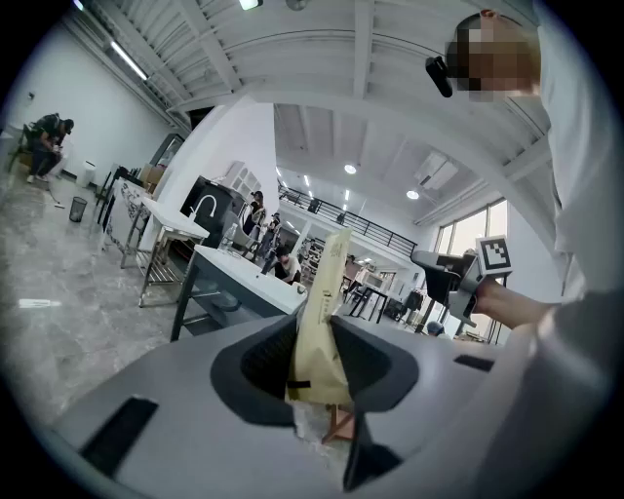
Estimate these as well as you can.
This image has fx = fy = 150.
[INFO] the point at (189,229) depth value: 1.011 m.
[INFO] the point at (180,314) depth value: 0.741 m.
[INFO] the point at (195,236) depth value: 1.105 m.
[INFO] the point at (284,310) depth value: 0.623 m.
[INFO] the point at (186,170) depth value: 1.246 m.
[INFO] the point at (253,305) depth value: 0.655 m.
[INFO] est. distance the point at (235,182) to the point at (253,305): 2.867 m.
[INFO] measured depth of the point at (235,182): 2.665 m.
